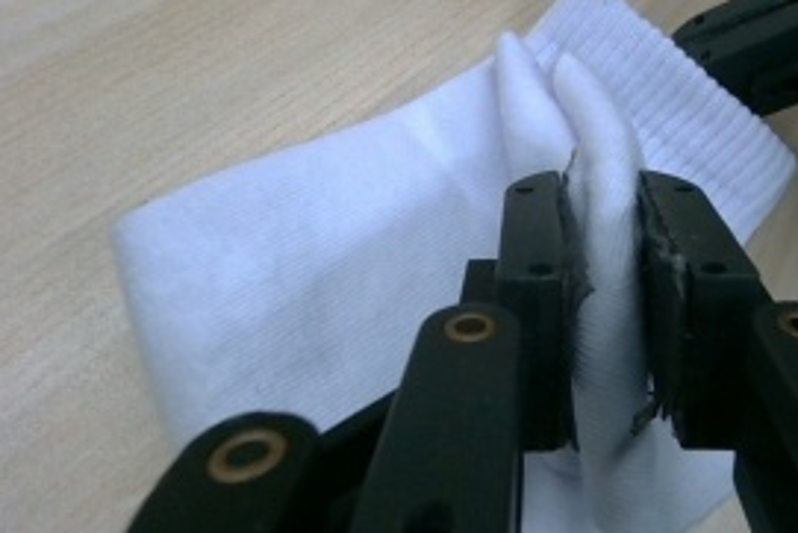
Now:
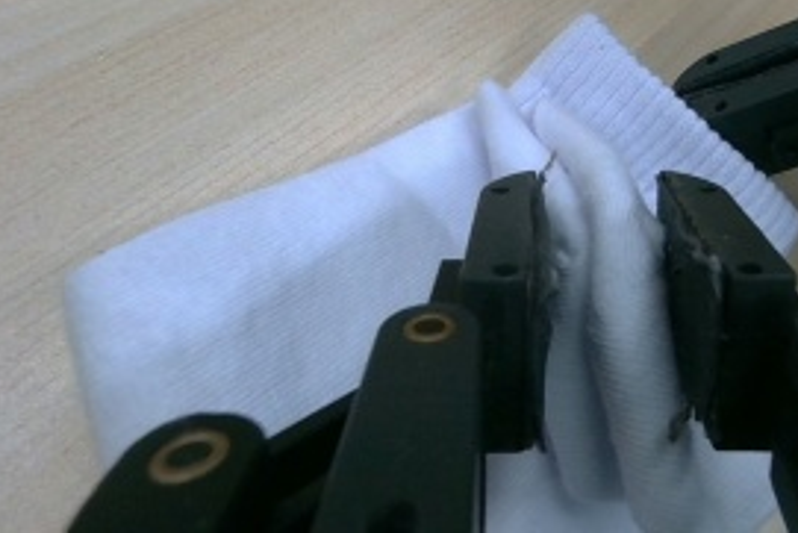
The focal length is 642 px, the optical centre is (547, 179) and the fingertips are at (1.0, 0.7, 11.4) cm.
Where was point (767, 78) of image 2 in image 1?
[747, 27]
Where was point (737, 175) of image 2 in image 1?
[733, 120]
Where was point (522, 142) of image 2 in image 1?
[536, 104]
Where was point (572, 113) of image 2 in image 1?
[580, 63]
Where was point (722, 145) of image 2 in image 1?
[720, 91]
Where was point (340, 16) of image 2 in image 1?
out of view
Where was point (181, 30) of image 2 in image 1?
out of view
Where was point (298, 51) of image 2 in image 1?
[318, 13]
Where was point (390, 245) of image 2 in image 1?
[412, 206]
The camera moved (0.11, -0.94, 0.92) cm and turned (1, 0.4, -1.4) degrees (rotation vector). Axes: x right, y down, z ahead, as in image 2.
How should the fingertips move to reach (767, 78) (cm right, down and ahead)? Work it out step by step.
Same point in image 1: (747, 27)
Lens distortion: small
With the camera's turn undone = (747, 27) rotated by (-1, -0.4, 1.4) degrees = (745, 44)
Shift in y = 44 - 78 = -34 px
Pixels from centre = 44 - 179 = -135 px
Depth = (focal length * move down - pixels from centre * move ahead) / shift = (642 * (-0.94) - (-135) * 0.92) / (-34) = (-603.48 - (-124.2)) / (-34) = -479.28 / (-34) = 14.1 cm
Right of the camera = (x - centre x) * depth / focal length = (767 - 547) * 14.1 / 642 = 4.8 cm
Down from the camera = (y - centre y) * depth / focal length = (78 - 179) * 14.1 / 642 = -2.2 cm
From the fingertips = (right, down, depth) - fingertips = (4.8, -2.2, 14.1) - (1.0, 0.7, 11.4) = (3.8, -2.9, 2.7) cm
Would the fingertips close on that exact spot? no
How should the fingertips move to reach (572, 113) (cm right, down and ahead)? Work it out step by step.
Same point in image 1: (580, 63)
Lens distortion: small
With the camera's turn undone = (580, 63) rotated by (-1, -0.4, 1.4) degrees = (578, 75)
Shift in y = 75 - 113 = -38 px
Pixels from centre = 75 - 179 = -104 px
Depth = (focal length * move down - pixels from centre * move ahead) / shift = (642 * (-0.94) - (-104) * 0.92) / (-38) = (-603.48 - (-95.68)) / (-38) = -507.8 / (-38) = 13.4 cm
Right of the camera = (x - centre x) * depth / focal length = (572 - 547) * 13.4 / 642 = 0.5 cm
Down from the camera = (y - centre y) * depth / focal length = (113 - 179) * 13.4 / 642 = -1.4 cm
From the fingertips = (right, down, depth) - fingertips = (0.5, -1.4, 13.4) - (1.0, 0.7, 11.4) = (-0.5, -2.1, 2.0) cm
Would the fingertips close on that exact spot? no
